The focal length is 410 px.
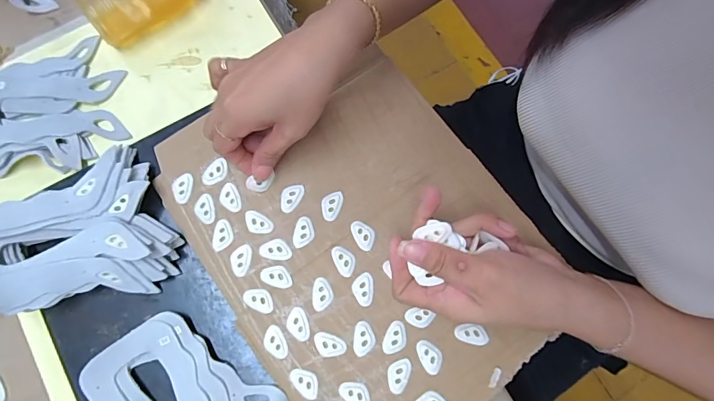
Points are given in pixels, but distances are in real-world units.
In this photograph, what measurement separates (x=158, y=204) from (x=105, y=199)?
40mm

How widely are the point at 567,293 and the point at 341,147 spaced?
207 mm

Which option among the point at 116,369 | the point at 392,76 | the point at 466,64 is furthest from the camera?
the point at 466,64

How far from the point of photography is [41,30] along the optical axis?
1.350ft

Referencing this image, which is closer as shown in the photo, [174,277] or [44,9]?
[174,277]

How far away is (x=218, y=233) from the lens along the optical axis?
1.119 feet

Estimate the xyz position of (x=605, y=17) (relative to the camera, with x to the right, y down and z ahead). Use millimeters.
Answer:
(136, -100, 227)

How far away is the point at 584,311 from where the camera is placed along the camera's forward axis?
0.840ft

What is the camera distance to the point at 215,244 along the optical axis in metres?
0.339

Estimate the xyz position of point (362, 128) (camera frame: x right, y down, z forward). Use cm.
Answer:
(0.4, -6.4, 36.7)

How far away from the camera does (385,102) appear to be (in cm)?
37.4

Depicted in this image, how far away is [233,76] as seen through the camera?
0.301 metres

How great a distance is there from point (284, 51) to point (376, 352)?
0.774ft

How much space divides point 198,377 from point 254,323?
54 mm

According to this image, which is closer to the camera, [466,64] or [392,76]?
[392,76]

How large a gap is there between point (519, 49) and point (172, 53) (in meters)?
1.143

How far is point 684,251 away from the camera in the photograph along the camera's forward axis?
9.56 inches

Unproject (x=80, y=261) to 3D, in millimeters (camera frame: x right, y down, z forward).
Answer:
(-206, 46, 308)

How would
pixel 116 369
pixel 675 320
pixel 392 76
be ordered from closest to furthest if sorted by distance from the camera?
pixel 675 320, pixel 116 369, pixel 392 76

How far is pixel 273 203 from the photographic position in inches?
13.78

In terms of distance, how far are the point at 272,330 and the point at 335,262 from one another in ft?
0.238

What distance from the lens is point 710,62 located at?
20.2 cm

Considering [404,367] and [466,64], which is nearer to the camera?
[404,367]
